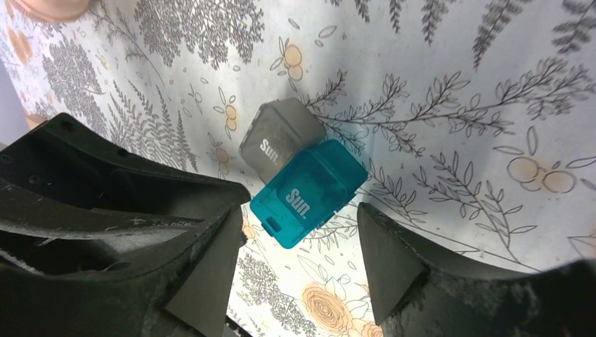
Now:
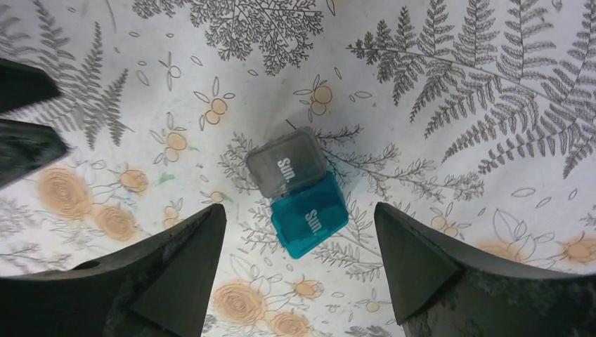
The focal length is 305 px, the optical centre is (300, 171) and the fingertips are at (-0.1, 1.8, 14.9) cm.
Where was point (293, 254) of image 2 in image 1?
[285, 244]
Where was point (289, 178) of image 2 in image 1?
[275, 160]
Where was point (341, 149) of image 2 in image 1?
[336, 108]
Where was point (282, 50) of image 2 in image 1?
[245, 32]
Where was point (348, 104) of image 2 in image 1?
[318, 52]
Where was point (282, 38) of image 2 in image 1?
[239, 21]
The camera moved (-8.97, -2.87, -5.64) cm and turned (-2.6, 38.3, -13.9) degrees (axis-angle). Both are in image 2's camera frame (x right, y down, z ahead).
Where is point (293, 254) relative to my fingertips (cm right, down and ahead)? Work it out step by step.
Same point in image 1: (285, 244)
Lens distortion: small
Without the rotation = (285, 244) rotated by (2.6, -38.3, 13.9) degrees = (13, 213)
Shift in x = 13 − 293 = -280 px
Pixels from centre = 13 − 300 = -287 px
Depth = (focal length × move right − pixels from centre × move ahead) / shift = (305 × (-8.97) − (-287) × (-5.64)) / (-280) = (-2735.85 − 1618.68) / (-280) = -4354.53 / (-280) = 15.6 cm
Right of the camera = (x − centre x) × depth / focal length = (293 − 300) × 15.6 / 305 = -0.4 cm
Down from the camera = (y − centre y) × depth / focal length = (254 − 171) × 15.6 / 305 = 4.2 cm
From the fingertips = (right, down, depth) − fingertips = (-0.4, 4.2, 15.6) − (-0.1, 1.8, 14.9) = (-0.3, 2.4, 0.7) cm
Is that point where the fingertips would close? no
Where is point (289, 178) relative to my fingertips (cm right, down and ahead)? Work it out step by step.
Same point in image 1: (275, 160)
Lens distortion: small
Without the rotation = (275, 160) rotated by (2.6, -38.3, 13.9) degrees = (26, 100)
Shift in x = 26 − 289 = -263 px
Pixels from centre = 26 − 300 = -274 px
Depth = (focal length × move right − pixels from centre × move ahead) / shift = (305 × (-8.97) − (-274) × (-5.64)) / (-263) = (-2735.85 − 1545.36) / (-263) = -4281.21 / (-263) = 16.3 cm
Right of the camera = (x − centre x) × depth / focal length = (289 − 300) × 16.3 / 305 = -0.6 cm
Down from the camera = (y − centre y) × depth / focal length = (178 − 171) × 16.3 / 305 = 0.4 cm
From the fingertips = (right, down, depth) − fingertips = (-0.6, 0.4, 16.3) − (-0.1, 1.8, 14.9) = (-0.5, -1.4, 1.4) cm
Is that point where the fingertips would close? no
